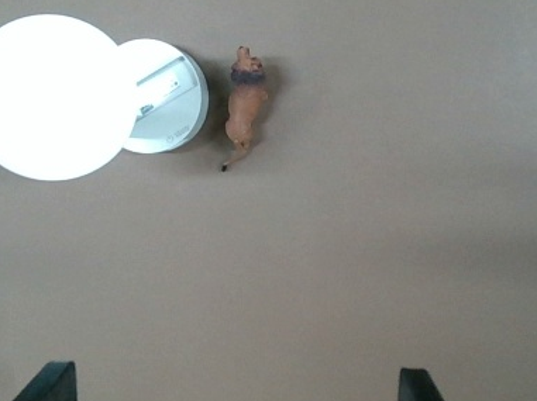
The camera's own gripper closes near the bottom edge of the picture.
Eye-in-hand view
Using the camera on the wrist, should the hand be nudged up or down to point right at the tiny reddish-brown hard lion statue seen at [247, 73]? Reply in plain English. Should be up.
Question for the scene: gripper goes 15 cm ahead in its facing direction — is the tiny reddish-brown hard lion statue seen at [247, 73] still beyond it? True or false? True.
